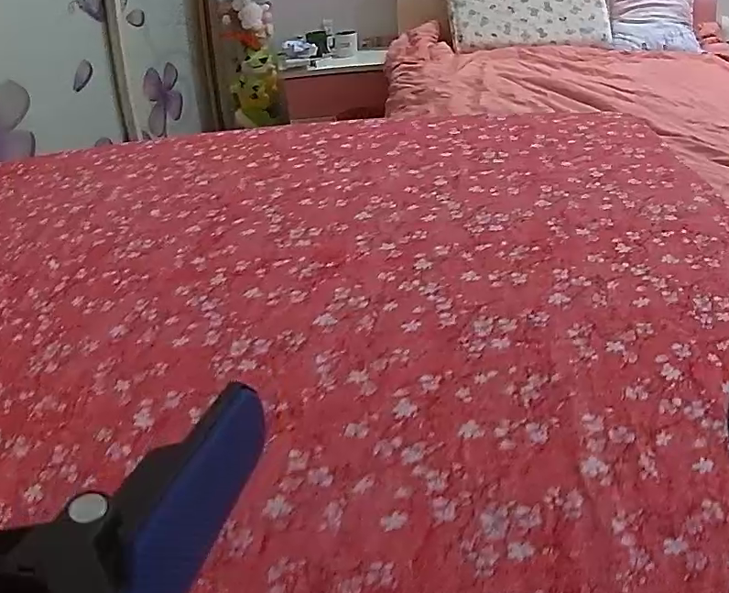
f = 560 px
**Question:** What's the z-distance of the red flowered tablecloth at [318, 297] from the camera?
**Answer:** Estimated at 36.2 cm.

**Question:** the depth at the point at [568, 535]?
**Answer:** The camera is 20.5 cm from the point at [568, 535].

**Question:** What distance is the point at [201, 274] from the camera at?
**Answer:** The depth is 39.7 cm.

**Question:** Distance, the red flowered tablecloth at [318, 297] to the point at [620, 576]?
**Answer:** 24.3 cm or so.

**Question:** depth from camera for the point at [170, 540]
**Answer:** Maybe 8.2 cm.

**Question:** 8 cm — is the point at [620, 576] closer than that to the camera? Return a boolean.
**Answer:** false

